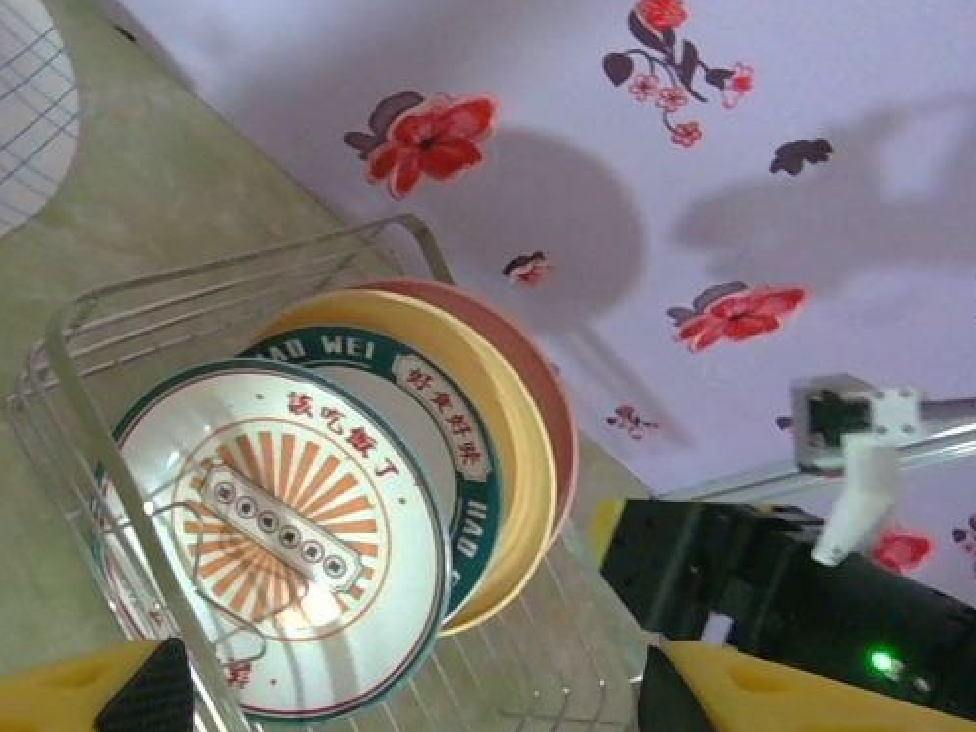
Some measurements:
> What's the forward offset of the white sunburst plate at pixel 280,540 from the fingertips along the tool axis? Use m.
0.218
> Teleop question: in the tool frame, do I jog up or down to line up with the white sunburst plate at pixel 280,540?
down
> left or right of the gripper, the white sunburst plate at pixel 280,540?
left
